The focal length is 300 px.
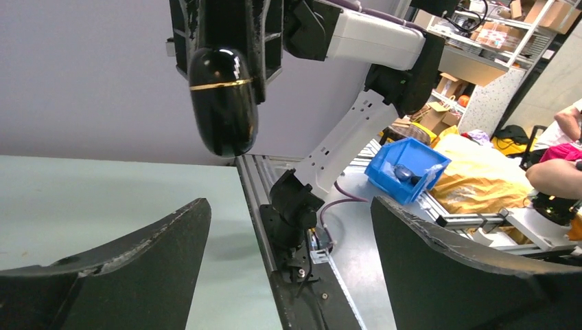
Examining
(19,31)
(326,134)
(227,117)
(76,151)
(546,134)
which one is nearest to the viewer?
(227,117)

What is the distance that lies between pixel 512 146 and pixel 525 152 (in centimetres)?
87.1

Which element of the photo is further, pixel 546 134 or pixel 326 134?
pixel 546 134

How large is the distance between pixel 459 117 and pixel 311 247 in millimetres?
3494

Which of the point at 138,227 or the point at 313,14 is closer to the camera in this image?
the point at 313,14

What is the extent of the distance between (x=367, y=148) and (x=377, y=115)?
0.635 meters

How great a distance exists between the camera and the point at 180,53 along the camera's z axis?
0.630 feet

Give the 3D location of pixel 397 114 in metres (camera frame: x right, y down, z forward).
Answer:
(0.167, -0.081, 0.472)

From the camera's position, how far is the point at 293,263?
52.5cm

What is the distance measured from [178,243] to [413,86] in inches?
16.76

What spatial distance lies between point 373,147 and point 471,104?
9.450 feet

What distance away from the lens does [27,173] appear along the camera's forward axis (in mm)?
549

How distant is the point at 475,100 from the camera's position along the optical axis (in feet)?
10.876

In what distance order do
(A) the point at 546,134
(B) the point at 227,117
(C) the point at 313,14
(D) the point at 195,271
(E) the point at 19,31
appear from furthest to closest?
(A) the point at 546,134
(E) the point at 19,31
(C) the point at 313,14
(D) the point at 195,271
(B) the point at 227,117

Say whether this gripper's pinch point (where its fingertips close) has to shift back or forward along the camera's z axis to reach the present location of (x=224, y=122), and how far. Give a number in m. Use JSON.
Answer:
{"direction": "back", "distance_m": 0.042}

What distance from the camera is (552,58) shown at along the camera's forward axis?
10.340ft

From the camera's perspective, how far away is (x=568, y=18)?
9.497 ft

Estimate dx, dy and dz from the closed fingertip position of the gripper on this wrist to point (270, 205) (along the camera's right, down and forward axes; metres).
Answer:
(-0.047, 0.068, 0.496)

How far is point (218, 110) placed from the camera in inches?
4.11

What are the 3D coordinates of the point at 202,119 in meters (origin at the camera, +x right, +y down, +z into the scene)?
(-0.033, -0.016, 0.107)

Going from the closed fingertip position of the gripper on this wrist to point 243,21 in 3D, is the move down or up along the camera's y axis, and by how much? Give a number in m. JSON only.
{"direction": "up", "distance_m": 0.088}

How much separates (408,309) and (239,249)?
1.552ft

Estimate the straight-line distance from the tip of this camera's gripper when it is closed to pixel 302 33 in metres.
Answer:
0.210

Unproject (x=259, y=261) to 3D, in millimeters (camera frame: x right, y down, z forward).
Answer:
(-60, 173, 532)

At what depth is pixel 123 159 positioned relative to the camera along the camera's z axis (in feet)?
2.316

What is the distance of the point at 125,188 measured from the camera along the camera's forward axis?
1.931 ft
